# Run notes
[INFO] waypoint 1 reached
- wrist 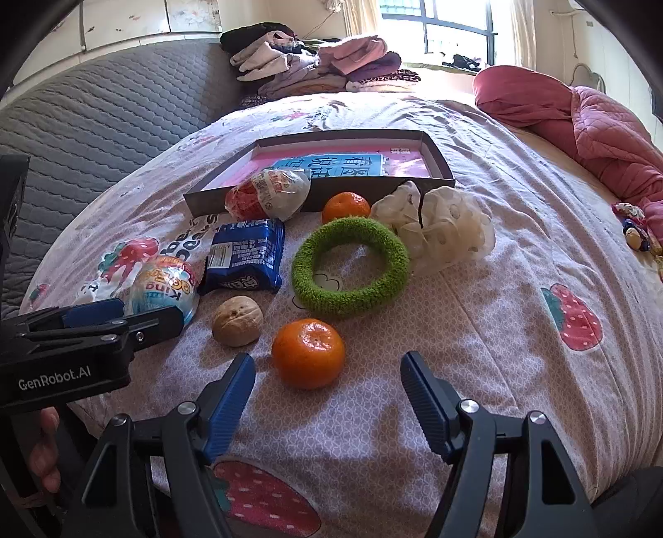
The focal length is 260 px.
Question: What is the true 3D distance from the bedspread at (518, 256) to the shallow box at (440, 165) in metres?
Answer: 0.155

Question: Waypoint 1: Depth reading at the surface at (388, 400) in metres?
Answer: 0.122

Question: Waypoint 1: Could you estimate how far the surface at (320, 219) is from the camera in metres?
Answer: 0.226

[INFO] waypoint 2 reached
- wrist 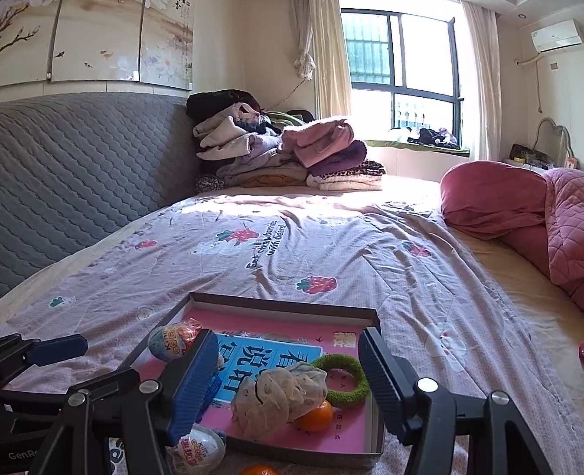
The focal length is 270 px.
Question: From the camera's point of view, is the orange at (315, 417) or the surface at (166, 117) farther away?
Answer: surface at (166, 117)

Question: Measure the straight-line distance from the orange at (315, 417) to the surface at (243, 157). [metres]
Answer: 1.293

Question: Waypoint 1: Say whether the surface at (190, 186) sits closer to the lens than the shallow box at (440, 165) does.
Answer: No

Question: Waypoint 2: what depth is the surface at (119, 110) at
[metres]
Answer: 0.875

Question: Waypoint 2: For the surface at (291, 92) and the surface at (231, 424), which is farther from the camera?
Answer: surface at (291, 92)

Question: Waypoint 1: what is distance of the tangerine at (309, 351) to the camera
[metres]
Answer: 0.122

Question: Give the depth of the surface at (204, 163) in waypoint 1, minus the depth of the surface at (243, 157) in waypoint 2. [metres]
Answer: -0.926

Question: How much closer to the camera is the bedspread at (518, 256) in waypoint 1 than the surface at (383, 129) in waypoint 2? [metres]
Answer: 2.887

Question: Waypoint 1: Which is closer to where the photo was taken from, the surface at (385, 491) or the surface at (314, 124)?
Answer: surface at (385, 491)

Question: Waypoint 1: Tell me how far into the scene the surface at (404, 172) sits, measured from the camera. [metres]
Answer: 0.283

